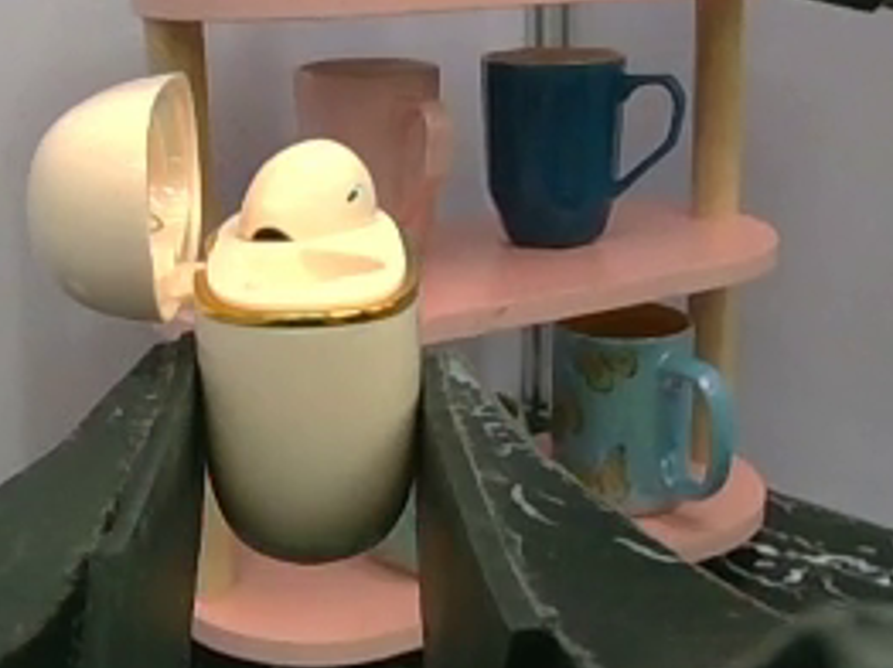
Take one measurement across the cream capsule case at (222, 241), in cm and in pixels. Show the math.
Actual size ~ 5.0 cm
Endpoints: (114, 91), (404, 495)
Size in the image = sqrt((404 - 114)**2 + (495 - 91)**2) = 497 px
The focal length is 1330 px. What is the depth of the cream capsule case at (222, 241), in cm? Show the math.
Distance = focal length * actual size / size in the image = 1330 * 5.0 / 497 = 13.4 cm
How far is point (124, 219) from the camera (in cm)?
12.7
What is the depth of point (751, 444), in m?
0.98
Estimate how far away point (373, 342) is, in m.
0.12
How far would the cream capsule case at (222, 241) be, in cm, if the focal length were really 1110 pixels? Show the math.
Distance = focal length * actual size / size in the image = 1110 * 5.0 / 497 = 11.2 cm
